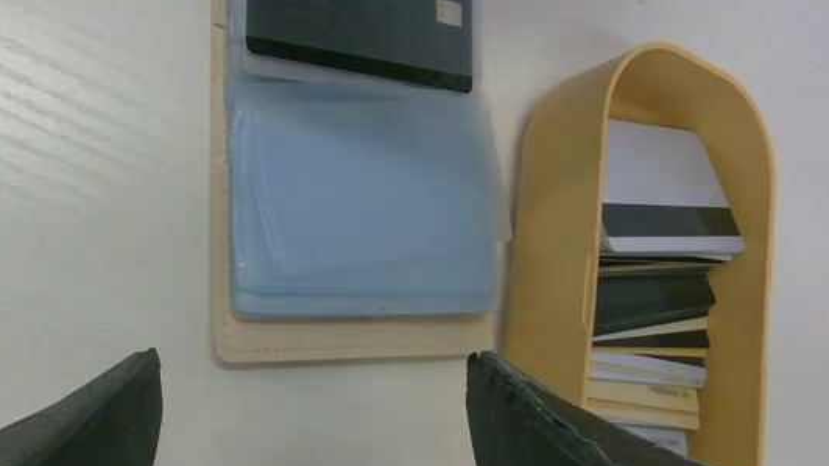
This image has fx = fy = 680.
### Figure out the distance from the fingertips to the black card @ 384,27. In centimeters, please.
12.7 centimeters

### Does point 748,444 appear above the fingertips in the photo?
no

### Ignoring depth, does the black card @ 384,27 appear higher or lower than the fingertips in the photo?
higher

